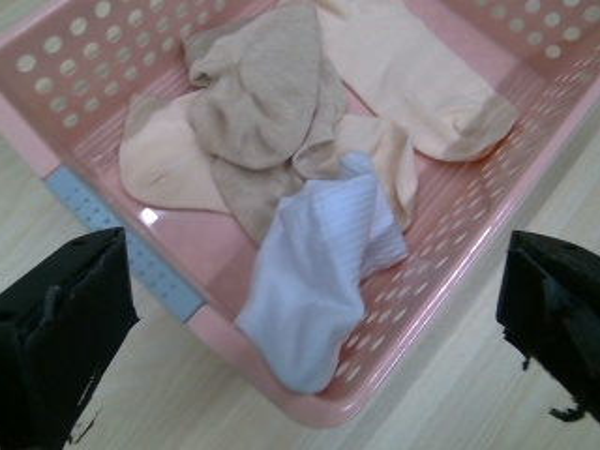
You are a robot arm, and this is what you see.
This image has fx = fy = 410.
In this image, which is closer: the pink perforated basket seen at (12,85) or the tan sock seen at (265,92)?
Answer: The pink perforated basket is nearer the lens.
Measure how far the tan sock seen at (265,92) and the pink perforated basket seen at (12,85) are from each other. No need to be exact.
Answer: About 13 cm.
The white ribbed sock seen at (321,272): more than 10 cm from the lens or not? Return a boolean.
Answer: true
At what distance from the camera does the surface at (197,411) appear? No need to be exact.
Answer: Somewhere near 21 cm.
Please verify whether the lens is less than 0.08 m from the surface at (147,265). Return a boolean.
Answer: false
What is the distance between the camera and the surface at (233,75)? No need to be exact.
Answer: 25 cm, roughly.
